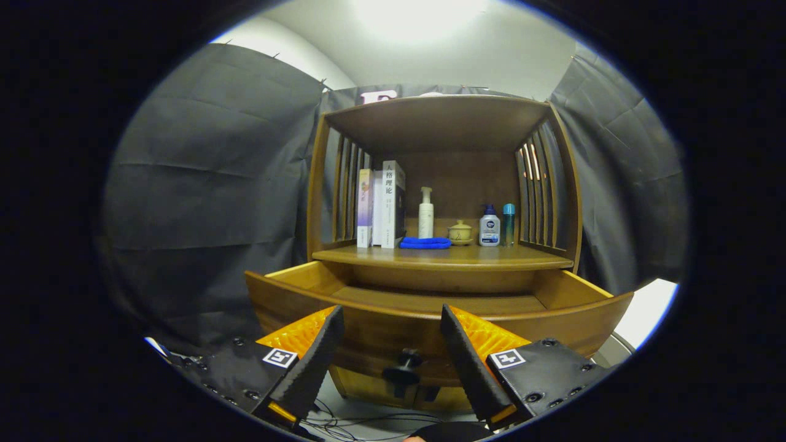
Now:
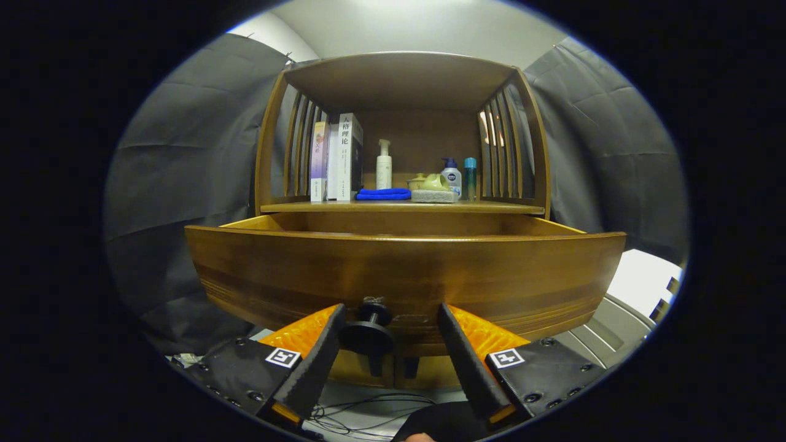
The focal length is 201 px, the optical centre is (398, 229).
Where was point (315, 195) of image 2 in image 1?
[361, 241]
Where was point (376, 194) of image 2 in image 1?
[418, 243]
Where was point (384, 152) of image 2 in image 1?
[426, 199]
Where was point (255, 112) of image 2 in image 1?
[299, 144]
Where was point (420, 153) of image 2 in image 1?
[460, 195]
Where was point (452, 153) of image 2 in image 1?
[492, 195]
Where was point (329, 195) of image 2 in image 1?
[374, 241]
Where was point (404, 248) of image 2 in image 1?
[432, 324]
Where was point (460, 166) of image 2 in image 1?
[499, 213]
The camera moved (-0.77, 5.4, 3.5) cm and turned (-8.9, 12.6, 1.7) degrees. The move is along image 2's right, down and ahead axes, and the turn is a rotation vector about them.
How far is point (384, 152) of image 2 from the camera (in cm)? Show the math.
Match in image 1: (426, 199)
Lens distortion: too large to triangulate
Depth ≈ 53.7 cm
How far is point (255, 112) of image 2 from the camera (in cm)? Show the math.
Match in image 1: (299, 144)
Lens distortion: too large to triangulate
Depth ≈ 68.8 cm
